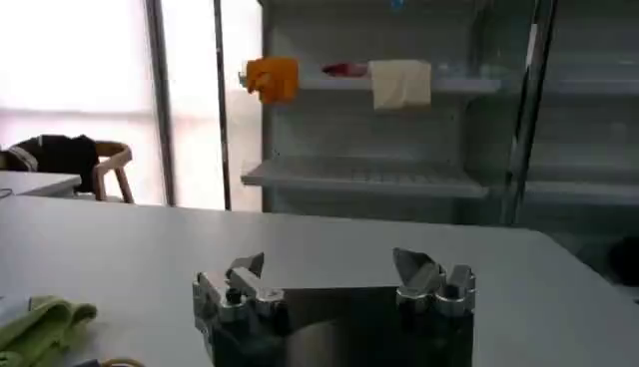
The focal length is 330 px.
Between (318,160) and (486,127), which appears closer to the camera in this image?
(486,127)

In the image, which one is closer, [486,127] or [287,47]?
[486,127]

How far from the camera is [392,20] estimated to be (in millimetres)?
1419

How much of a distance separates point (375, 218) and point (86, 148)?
1600mm

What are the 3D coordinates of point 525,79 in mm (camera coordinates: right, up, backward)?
(597, 326, -965)

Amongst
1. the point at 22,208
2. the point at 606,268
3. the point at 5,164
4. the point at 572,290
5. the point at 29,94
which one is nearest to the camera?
the point at 572,290

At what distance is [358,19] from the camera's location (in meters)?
1.437

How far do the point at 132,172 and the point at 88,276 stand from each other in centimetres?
185.4

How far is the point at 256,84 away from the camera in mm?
1160

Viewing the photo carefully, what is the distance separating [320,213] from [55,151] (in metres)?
1.431

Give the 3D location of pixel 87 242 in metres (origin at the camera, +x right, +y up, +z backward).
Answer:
(-0.400, -0.090, -0.555)

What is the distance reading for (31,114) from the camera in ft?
6.779

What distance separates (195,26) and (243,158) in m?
0.738

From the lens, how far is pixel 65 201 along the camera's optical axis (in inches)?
29.60

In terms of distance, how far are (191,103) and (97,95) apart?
2.048 ft

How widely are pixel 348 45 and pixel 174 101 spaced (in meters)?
1.058

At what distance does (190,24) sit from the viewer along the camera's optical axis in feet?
5.745

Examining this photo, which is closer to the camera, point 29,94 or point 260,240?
point 260,240

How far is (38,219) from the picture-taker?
2.114 ft

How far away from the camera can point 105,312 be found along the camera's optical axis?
379 millimetres

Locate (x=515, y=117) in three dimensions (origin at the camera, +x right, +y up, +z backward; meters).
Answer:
(0.594, 0.224, -1.013)

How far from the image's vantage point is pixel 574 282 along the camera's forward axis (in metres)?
0.462

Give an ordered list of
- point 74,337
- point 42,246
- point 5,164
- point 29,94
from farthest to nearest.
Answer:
point 29,94 → point 5,164 → point 42,246 → point 74,337
